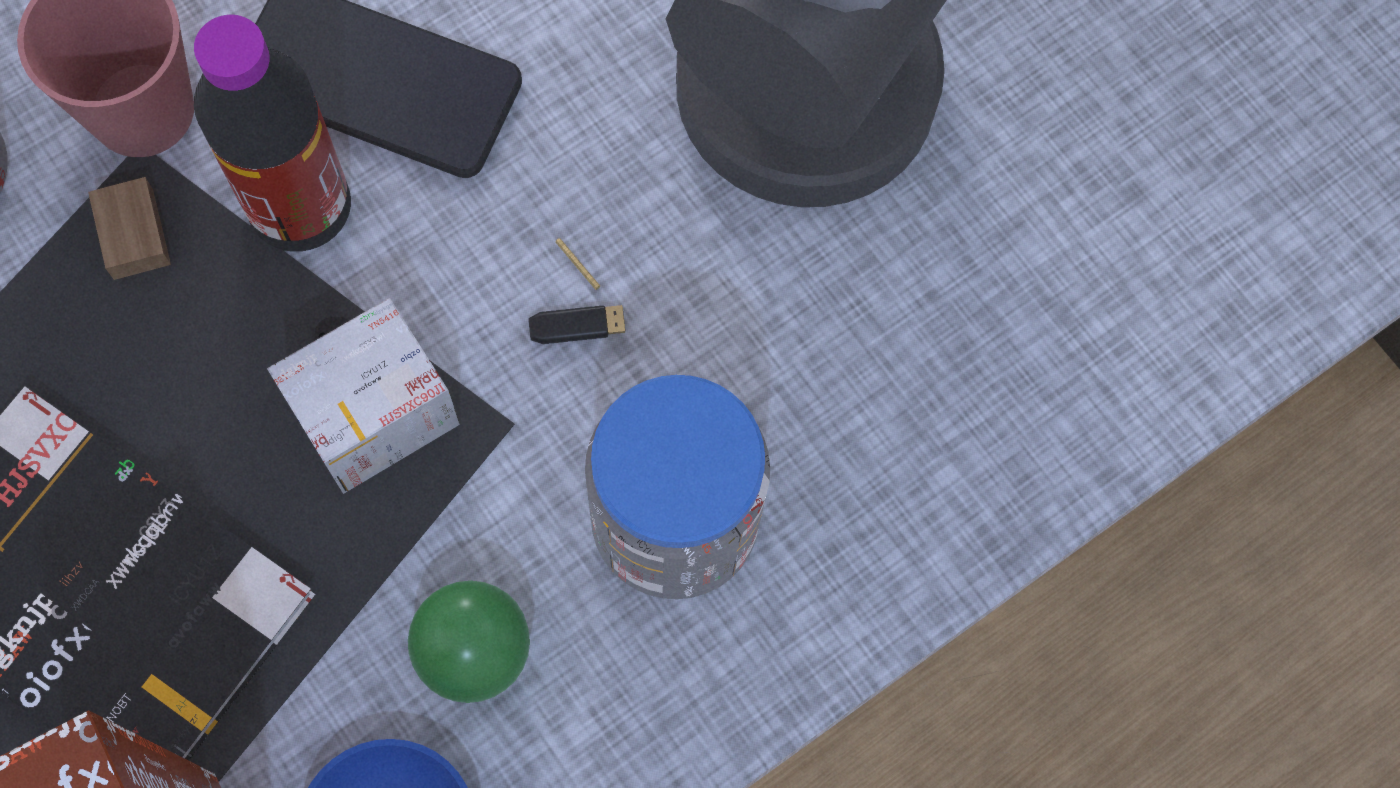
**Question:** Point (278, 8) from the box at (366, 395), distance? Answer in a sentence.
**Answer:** They're about 24.6 cm apart.

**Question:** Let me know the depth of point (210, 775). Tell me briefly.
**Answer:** Estimated at 88.2 cm.

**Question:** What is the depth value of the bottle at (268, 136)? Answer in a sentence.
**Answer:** That's 85.7 cm.

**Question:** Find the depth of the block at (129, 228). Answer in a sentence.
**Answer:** I'd estimate 96.1 cm.

